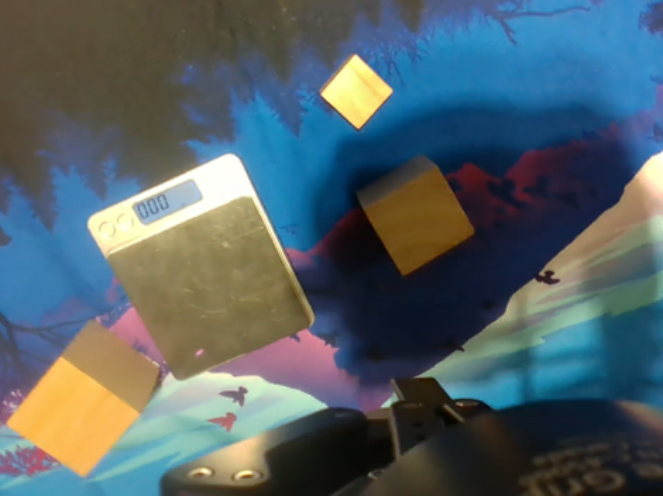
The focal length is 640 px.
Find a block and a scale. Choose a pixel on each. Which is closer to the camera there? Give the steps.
Block: pixel (409, 205), depth: about 36.4 cm
Scale: pixel (188, 241), depth: about 40.4 cm
Comparison: 36.4 < 40.4
Answer: block
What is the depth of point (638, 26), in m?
0.385
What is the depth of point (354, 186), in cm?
41.0
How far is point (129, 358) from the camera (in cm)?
42.6
